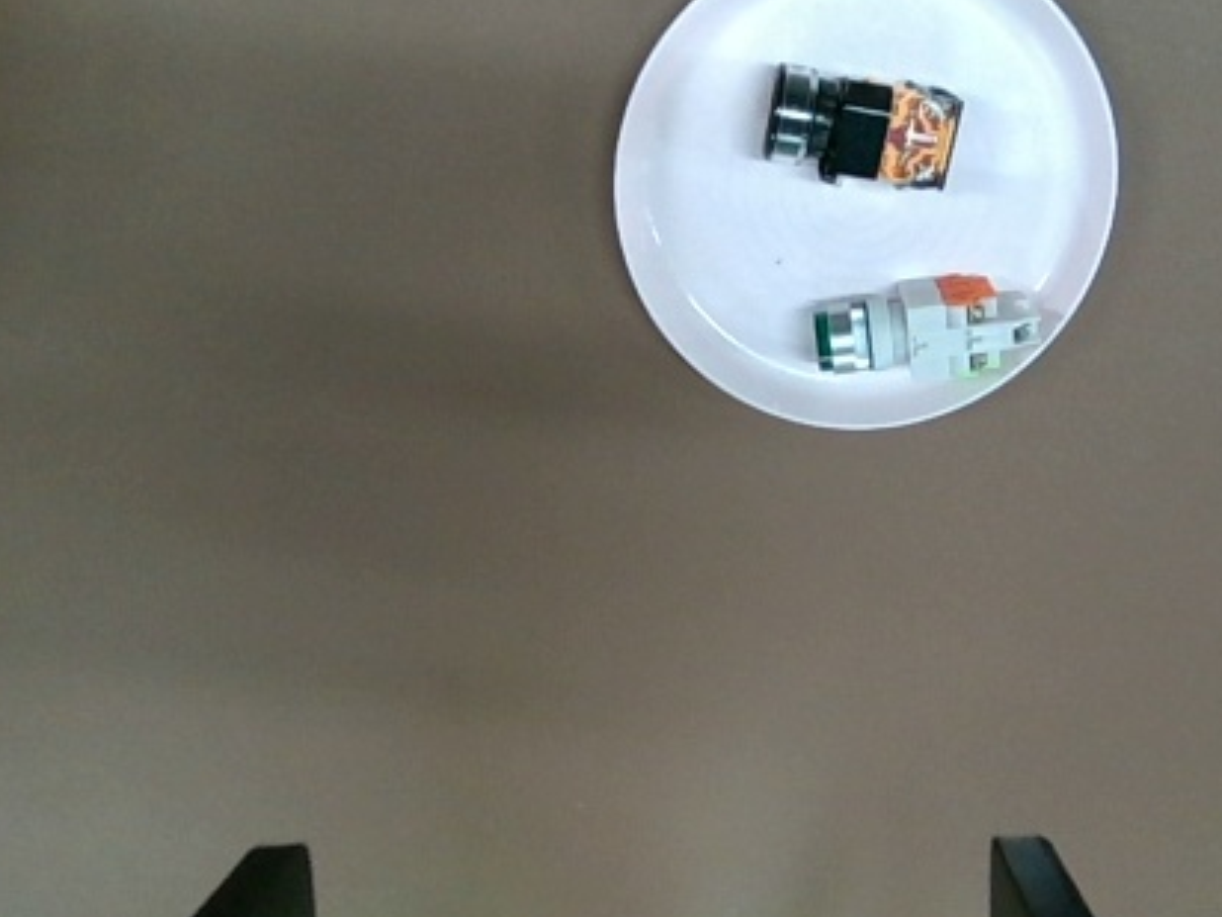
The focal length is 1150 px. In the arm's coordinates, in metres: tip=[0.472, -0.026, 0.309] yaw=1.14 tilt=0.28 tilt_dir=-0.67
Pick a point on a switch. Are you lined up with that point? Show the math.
Switch: at (864, 123)
Going straight down, the gripper lands at: (744, 298)
Gap right in the image: about 0.043 m
Gap up in the image: about 0.071 m
Image right, in the arm's axes = (cos(yaw), sin(yaw)) = (cos(1.14), sin(1.14)) = (0.418, 0.909)
Image up, in the arm's axes = (-sin(yaw), cos(yaw)) = (-0.909, 0.418)
Move = gap right * image right + gap up * image up = 0.043 * (0.418, 0.909) + 0.071 * (-0.909, 0.418) = (-0.047, 0.069) m
Target = tip + move = (0.472, -0.026) + (-0.047, 0.069) = (0.425, 0.043) m
Distance to move = sqrt((-0.047)^2 + 0.069^2) = 0.083 m
Lined up (within 0.02 m)? 0.083 >= 0.02, so no
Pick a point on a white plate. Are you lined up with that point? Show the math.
White plate: at (766, 277)
Going straight down, the gripper lands at: (744, 298)
Gap right in the image: about 0.009 m
Gap up in the image: about 0.009 m
Image right, in the arm's axes = (cos(yaw), sin(yaw)) = (cos(1.14), sin(1.14)) = (0.418, 0.909)
Image up, in the arm's axes = (-sin(yaw), cos(yaw)) = (-0.909, 0.418)
Move = gap right * image right + gap up * image up = 0.009 * (0.418, 0.909) + 0.009 * (-0.909, 0.418) = (-0.004, 0.012) m
Target = tip + move = (0.472, -0.026) + (-0.004, 0.012) = (0.468, -0.014) m
Distance to move = sqrt((-0.004)^2 + 0.012^2) = 0.013 m
Lined up (within 0.02 m)? 0.013 < 0.02, so yes
